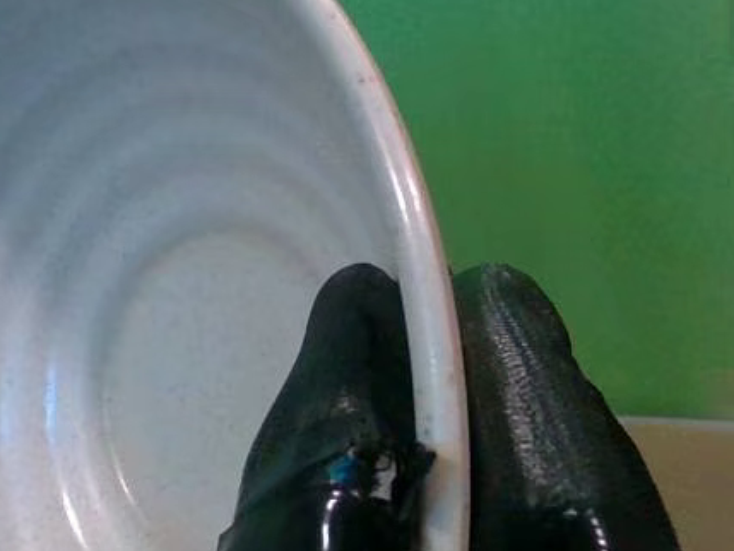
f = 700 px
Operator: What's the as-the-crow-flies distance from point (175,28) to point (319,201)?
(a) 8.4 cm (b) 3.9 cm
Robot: b
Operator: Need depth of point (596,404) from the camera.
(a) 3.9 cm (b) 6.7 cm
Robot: b
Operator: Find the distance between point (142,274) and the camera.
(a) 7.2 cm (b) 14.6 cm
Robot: b
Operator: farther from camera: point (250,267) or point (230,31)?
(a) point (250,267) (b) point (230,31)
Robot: a
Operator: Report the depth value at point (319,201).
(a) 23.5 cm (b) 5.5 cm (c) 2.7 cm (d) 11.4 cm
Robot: d
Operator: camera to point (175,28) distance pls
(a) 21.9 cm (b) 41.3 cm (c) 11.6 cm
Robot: c
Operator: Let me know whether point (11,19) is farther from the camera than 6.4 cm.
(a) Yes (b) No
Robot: a
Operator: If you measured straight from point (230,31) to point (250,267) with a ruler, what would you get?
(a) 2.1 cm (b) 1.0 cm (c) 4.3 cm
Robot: c
